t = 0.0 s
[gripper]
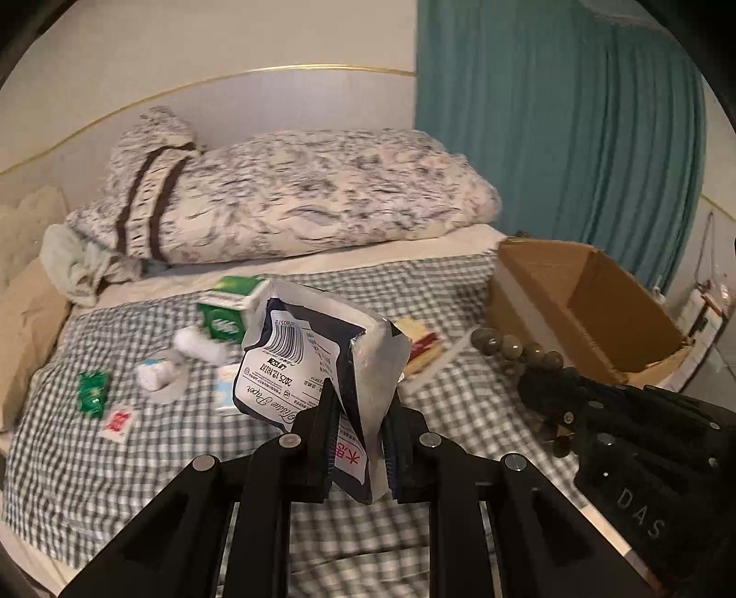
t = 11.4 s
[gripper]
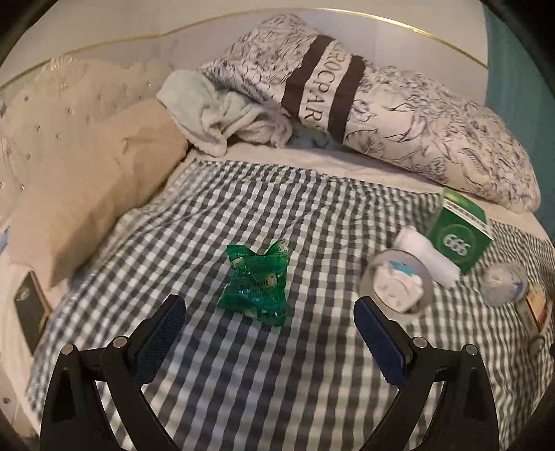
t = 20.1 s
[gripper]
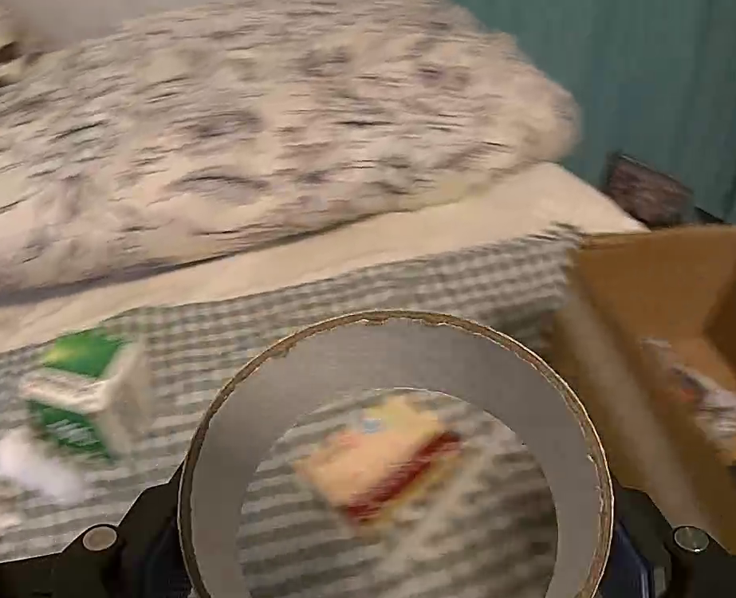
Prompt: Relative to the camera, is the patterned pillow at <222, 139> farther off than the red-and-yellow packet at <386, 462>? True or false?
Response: True

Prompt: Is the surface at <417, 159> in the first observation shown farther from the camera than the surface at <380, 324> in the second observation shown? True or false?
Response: True

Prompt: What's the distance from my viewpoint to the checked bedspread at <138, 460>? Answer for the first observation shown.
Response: Approx. 9.2 inches

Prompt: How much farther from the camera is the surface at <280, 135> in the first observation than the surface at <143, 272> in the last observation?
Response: 5.5 inches

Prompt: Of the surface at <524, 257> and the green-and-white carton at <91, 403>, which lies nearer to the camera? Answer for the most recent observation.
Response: The green-and-white carton at <91, 403>

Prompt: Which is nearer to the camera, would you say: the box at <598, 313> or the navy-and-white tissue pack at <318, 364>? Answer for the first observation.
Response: The navy-and-white tissue pack

